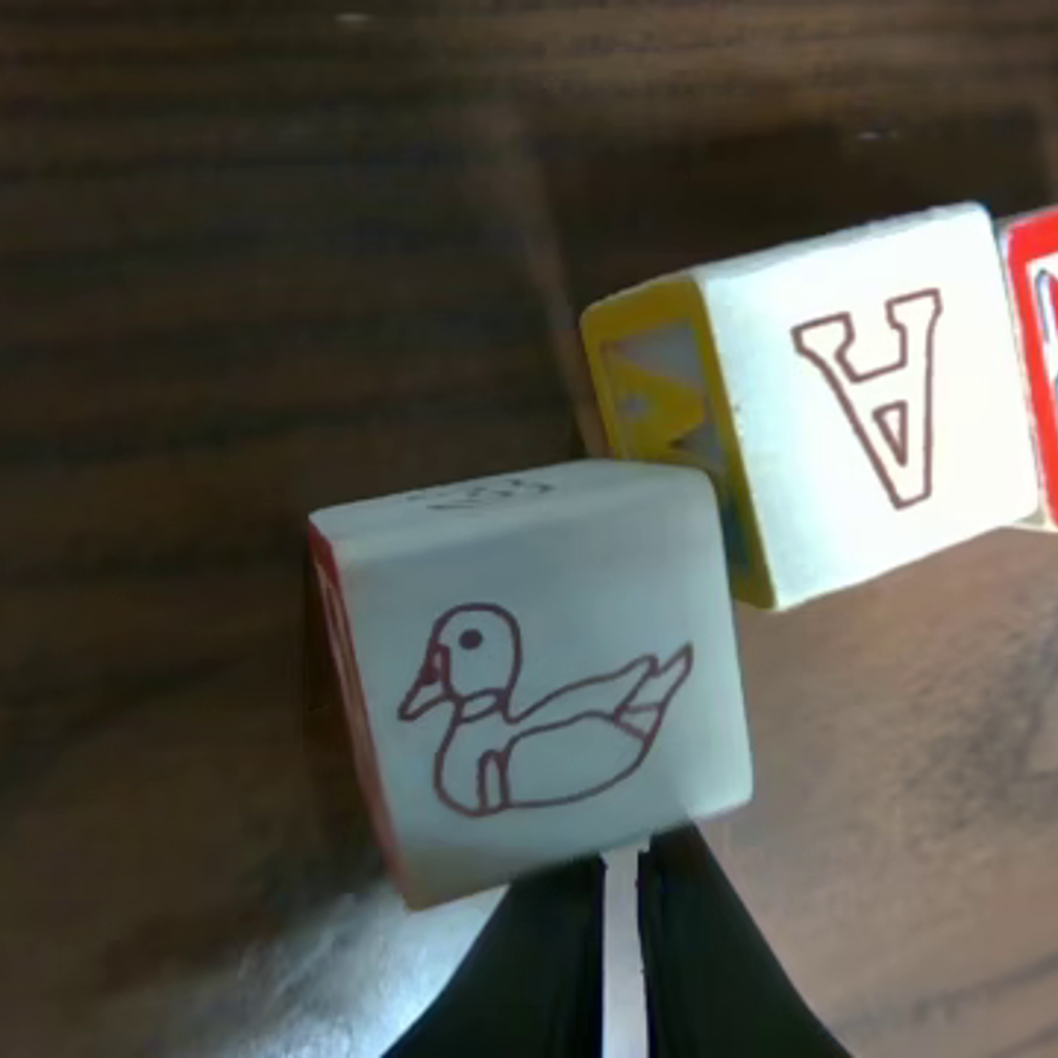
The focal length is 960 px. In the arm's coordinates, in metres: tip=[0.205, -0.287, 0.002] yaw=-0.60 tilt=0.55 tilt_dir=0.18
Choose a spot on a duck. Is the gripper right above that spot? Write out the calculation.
Duck: at (533, 753)
Going straight down, the gripper lands at: (565, 819)
Error right in the image ~ -0.013 m
Error up in the image ~ 0.018 m
Image right, in the arm's axes = (cos(yaw), sin(yaw)) = (cos(-0.60), sin(-0.60)) = (0.825, -0.565)
Image up, in the arm's axes = (-sin(yaw), cos(yaw)) = (0.565, 0.825)
Move = error right * image right + error up * image up = -0.013 * (0.825, -0.565) + 0.018 * (0.565, 0.825) = (-0.001, 0.022) m
Goal = tip + move = (0.205, -0.287) + (-0.001, 0.022) = (0.204, -0.265) m
Distance to move = sqrt((-0.001)**2 + 0.022**2) = 0.022 m
Lined up (within 0.02 m)? 0.022 >= 0.02, so no
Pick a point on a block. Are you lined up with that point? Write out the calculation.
Block: at (806, 365)
Going straight down, the gripper lands at: (565, 819)
Error right in the image ~ 0.009 m
Error up in the image ~ 0.049 m
Image right, in the arm's axes = (cos(yaw), sin(yaw)) = (cos(-0.60), sin(-0.60)) = (0.825, -0.565)
Image up, in the arm's axes = (-sin(yaw), cos(yaw)) = (0.565, 0.825)
Move = error right * image right + error up * image up = 0.009 * (0.825, -0.565) + 0.049 * (0.565, 0.825) = (0.035, 0.035) m
Goal = tip + move = (0.205, -0.287) + (0.035, 0.035) = (0.240, -0.252) m
Distance to move = sqrt(0.035**2 + 0.035**2) = 0.049 m
Lined up (within 0.02 m)? 0.049 >= 0.02, so no
